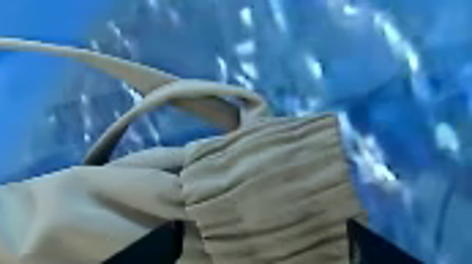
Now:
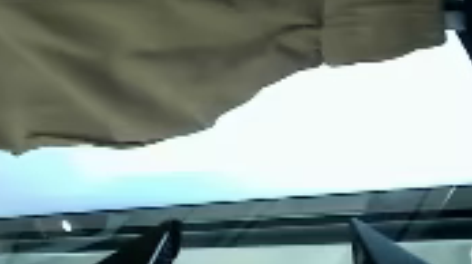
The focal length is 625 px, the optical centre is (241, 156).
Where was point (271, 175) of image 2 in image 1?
out of view
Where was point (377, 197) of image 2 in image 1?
out of view
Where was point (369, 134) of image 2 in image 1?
out of view
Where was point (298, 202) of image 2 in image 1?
out of view
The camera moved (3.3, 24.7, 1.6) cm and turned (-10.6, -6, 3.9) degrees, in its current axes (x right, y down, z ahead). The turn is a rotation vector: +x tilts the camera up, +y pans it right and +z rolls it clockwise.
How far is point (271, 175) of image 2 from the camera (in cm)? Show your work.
In image 1: out of view, so can't triangulate
Estimated depth ≈ 36.6 cm
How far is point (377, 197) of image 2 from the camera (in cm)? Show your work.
In image 1: out of view, so can't triangulate
Estimated depth ≈ 34.7 cm
